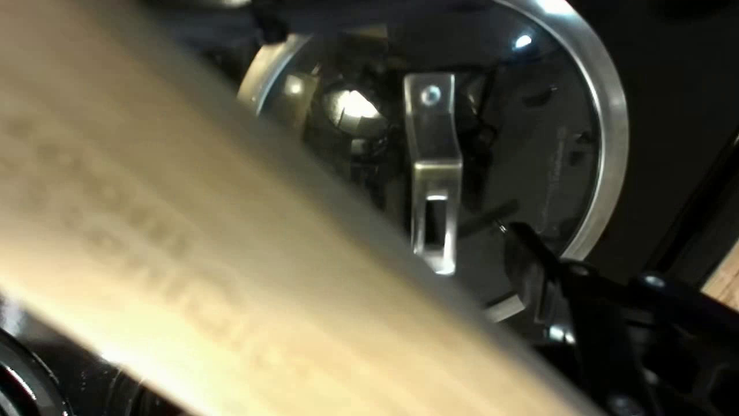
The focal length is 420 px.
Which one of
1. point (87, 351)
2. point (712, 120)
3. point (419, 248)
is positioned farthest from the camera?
point (87, 351)

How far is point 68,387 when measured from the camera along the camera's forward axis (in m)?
0.26

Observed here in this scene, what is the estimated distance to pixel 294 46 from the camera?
0.553 feet

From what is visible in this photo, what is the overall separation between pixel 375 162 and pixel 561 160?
8.4 cm

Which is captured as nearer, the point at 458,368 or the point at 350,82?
the point at 458,368

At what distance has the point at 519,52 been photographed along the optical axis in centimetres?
17.2

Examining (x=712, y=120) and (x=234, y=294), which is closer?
(x=234, y=294)

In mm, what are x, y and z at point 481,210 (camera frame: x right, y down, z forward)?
(52, 1, 201)

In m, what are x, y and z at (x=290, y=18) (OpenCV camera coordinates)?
(-0.031, -0.073, 0.163)

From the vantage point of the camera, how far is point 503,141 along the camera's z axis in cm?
18.7

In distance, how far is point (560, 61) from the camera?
17.4cm

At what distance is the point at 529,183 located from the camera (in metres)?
0.20

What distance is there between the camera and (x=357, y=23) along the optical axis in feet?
0.54

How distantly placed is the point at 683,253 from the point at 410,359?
20.5 cm

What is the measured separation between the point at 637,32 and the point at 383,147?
113 millimetres

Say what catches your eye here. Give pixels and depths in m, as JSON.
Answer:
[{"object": "lid", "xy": [537, 133], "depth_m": 0.186}]

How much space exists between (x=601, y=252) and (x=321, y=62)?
16.7 centimetres

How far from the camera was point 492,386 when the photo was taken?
0.07 metres
